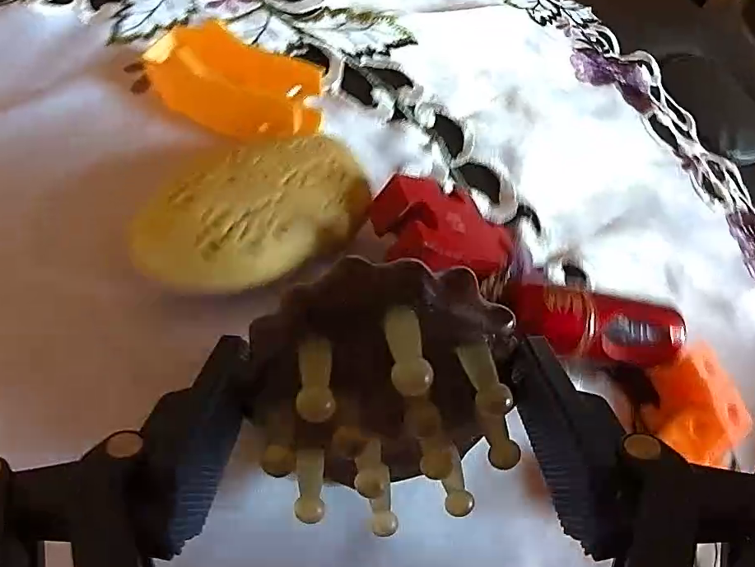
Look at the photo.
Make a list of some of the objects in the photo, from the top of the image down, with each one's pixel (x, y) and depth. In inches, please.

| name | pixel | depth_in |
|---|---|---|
| orange plastic piece | [231, 87] | 6.2 |
| yellow oval soap bar | [244, 217] | 5.1 |
| red plastic block | [431, 226] | 5.6 |
| small red can | [576, 322] | 5.4 |
| orange plastic piece | [701, 414] | 5.3 |

